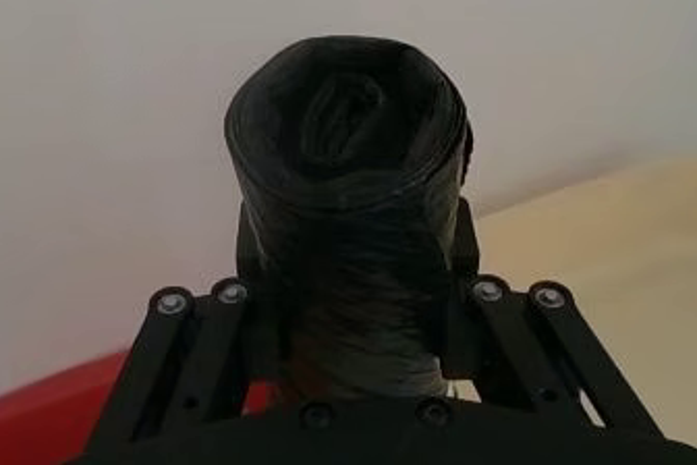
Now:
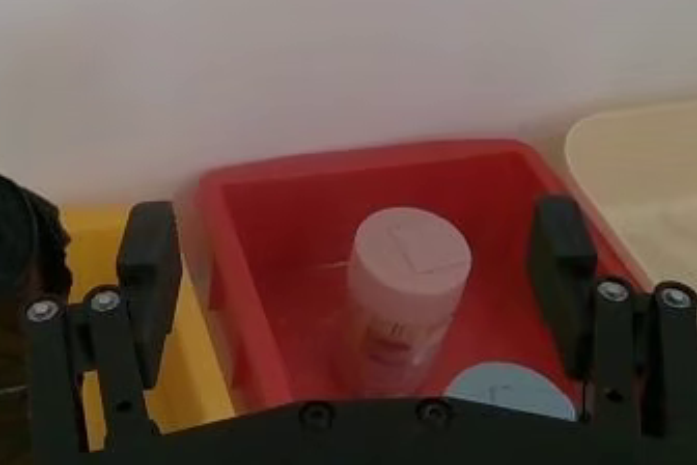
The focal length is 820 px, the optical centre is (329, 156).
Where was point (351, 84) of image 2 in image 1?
[100, 291]
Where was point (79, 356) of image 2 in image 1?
on the gripper
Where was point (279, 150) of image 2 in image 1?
[34, 372]
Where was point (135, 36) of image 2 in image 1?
out of view
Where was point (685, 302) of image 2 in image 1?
on the gripper
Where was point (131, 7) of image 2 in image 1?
out of view
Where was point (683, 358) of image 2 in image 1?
on the gripper
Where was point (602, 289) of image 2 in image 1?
on the gripper
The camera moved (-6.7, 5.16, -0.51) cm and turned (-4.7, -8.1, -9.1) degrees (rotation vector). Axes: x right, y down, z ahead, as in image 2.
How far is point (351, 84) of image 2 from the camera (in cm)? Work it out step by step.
Same point in image 1: (100, 291)
Lens distortion: small
Without the rotation = (100, 291) rotated by (4.7, 8.1, 9.1) degrees = (210, 193)
Disparity in x = 210 − 351 = -141 px
Pixels from centre = 210 − 329 = -119 px
Depth = (focal length × move right − pixels from centre × move ahead) / disparity = (820 × (-6.7) − (-119) × (-0.51)) / (-141) = (-5494 − 60.69) / (-141) = -5554.69 / (-141) = 39.4 cm
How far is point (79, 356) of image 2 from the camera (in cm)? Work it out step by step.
Same point in image 1: it moves with the camera, so can't triangulate
Depth by eye ≈ 14.9 cm
